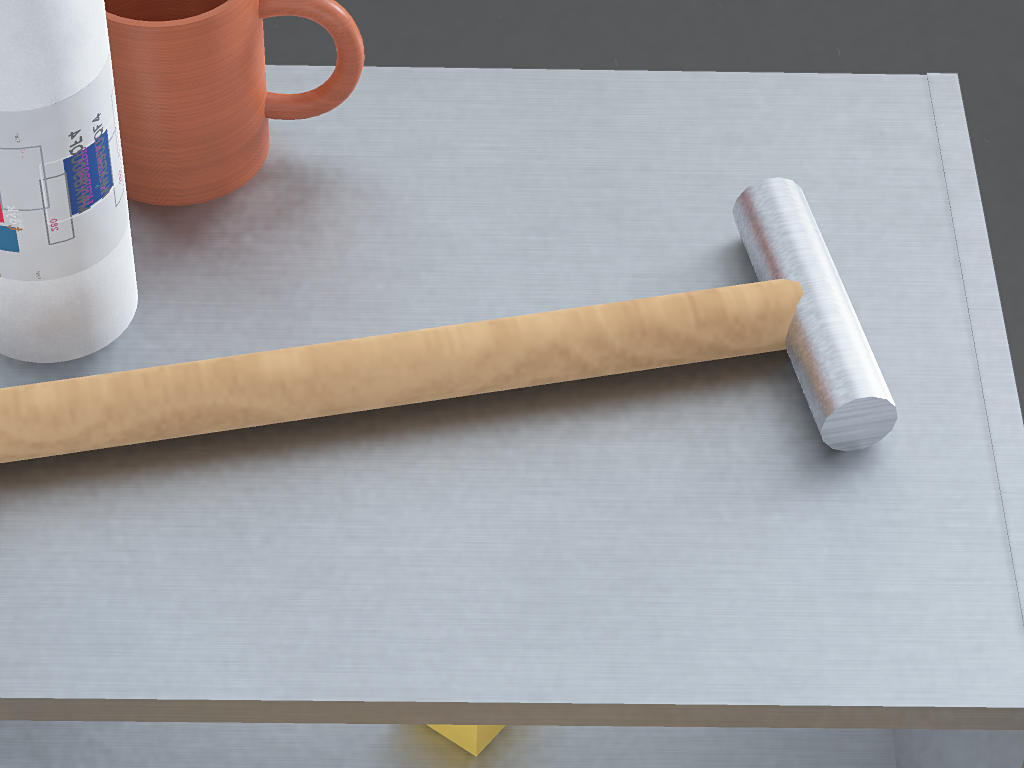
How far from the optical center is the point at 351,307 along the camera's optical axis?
3.045ft

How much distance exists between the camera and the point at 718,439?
2.916ft

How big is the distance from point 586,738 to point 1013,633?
28.5cm

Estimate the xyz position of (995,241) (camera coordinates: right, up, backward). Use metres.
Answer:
(0.472, 0.139, -2.541)

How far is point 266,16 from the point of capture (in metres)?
0.93

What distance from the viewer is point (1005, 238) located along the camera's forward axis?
8.348ft

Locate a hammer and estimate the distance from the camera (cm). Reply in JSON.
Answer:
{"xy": [501, 356], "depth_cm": 88.3}

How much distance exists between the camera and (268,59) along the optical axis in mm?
2703

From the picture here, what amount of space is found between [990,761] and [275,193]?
0.33m

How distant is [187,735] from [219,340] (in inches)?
9.03

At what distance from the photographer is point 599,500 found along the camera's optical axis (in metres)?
0.87

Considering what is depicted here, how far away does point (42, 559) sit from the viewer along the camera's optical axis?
2.776 ft

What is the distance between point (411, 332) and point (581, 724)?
0.500 feet

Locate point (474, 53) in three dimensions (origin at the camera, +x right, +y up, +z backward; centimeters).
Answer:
(-3.9, 34.5, -271.7)

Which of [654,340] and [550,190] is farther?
[550,190]

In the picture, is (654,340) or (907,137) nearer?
(654,340)

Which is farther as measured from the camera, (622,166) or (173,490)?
(622,166)

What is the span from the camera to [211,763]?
42.01 inches
